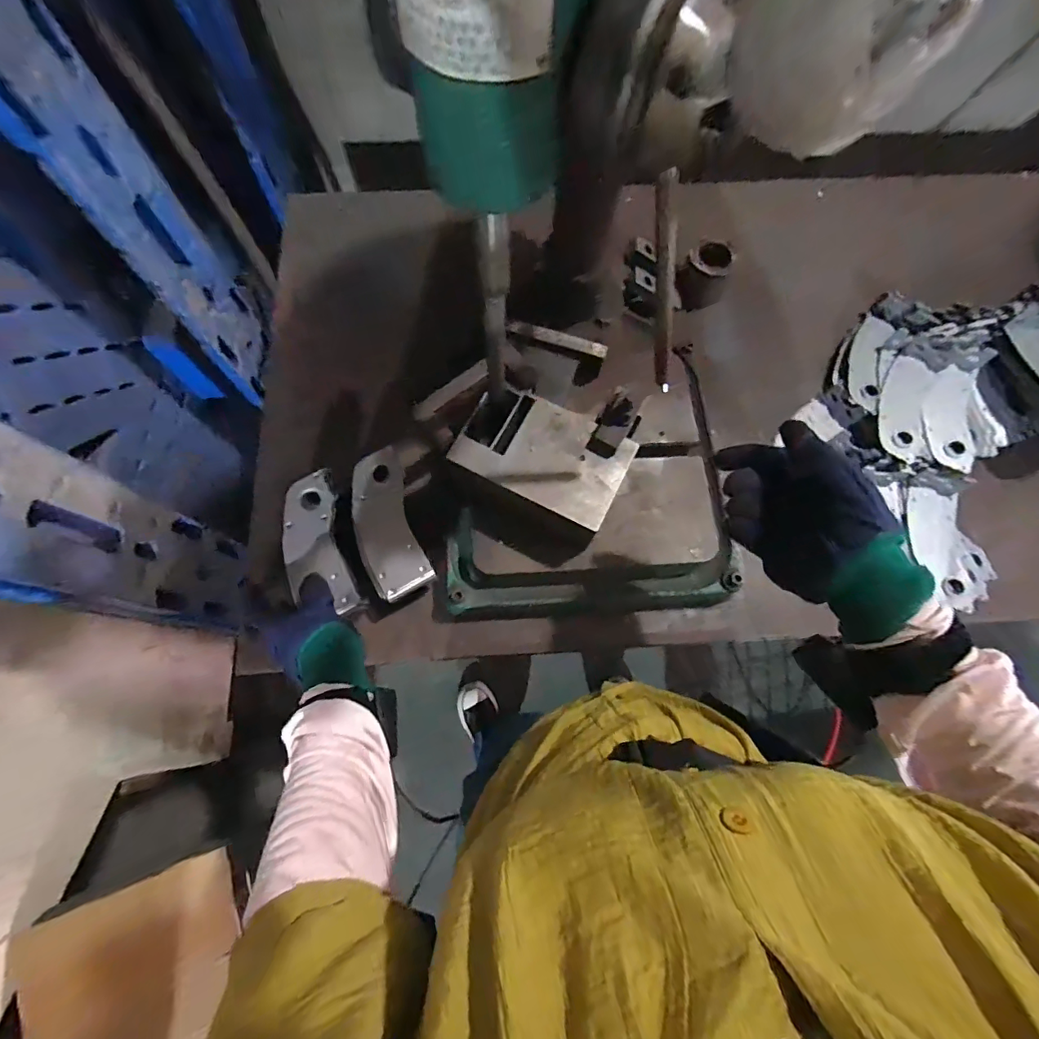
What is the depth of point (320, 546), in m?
0.555
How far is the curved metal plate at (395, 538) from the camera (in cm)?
58.3
